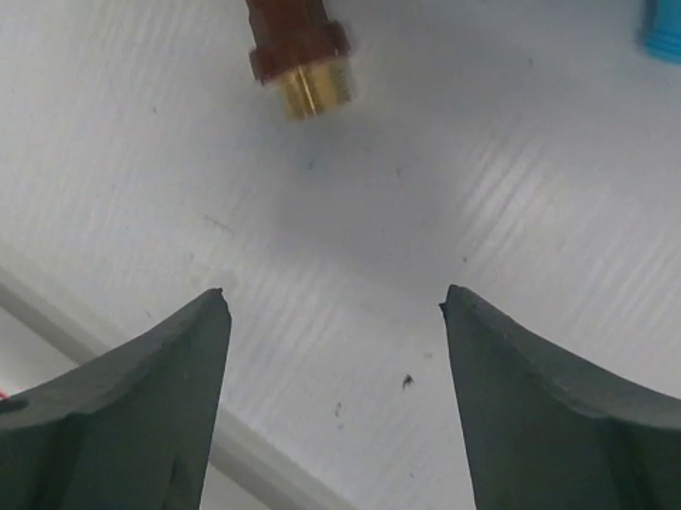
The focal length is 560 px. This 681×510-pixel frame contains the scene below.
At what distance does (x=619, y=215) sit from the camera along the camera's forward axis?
0.17 meters

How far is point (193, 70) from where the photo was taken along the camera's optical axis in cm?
16.8

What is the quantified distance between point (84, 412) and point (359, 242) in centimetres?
12.1

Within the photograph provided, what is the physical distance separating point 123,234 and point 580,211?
150mm

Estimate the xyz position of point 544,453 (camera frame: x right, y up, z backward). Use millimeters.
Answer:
(29, -28, -80)

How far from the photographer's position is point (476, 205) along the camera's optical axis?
0.18 metres

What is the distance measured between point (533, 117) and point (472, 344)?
8.2cm

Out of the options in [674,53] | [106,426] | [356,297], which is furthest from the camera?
[356,297]

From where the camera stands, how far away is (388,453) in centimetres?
20.9

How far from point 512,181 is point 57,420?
0.15 meters

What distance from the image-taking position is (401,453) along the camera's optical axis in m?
0.21

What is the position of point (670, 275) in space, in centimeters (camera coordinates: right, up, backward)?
(10.8, -0.7, -18.0)

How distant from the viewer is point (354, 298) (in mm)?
189

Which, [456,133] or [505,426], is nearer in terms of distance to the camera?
[505,426]

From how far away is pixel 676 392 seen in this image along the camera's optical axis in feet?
0.64

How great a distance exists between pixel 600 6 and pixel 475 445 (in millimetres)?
126

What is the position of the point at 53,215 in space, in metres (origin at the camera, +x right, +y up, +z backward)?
(-0.097, 0.013, -0.186)

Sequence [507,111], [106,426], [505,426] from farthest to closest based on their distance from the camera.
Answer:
[507,111] > [505,426] > [106,426]

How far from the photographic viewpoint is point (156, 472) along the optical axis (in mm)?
92

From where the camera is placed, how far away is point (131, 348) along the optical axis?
0.10 metres

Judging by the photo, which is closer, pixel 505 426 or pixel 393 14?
pixel 505 426

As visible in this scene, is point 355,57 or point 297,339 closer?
point 355,57

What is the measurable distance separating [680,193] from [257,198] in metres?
0.13
